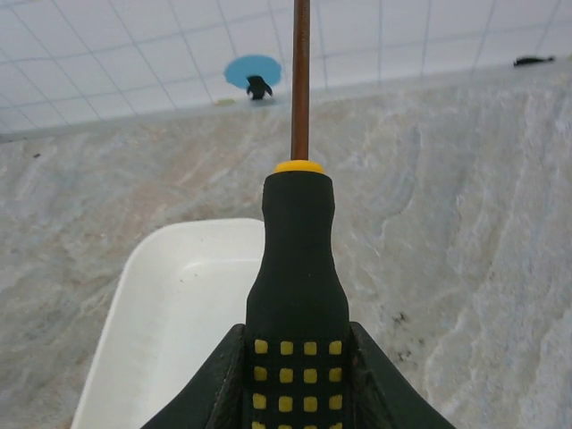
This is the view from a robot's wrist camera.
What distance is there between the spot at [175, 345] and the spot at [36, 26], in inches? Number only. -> 19.5
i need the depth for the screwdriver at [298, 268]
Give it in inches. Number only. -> 3.2
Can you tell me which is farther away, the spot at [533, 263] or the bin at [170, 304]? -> bin at [170, 304]
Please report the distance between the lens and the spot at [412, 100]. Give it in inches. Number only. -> 18.2
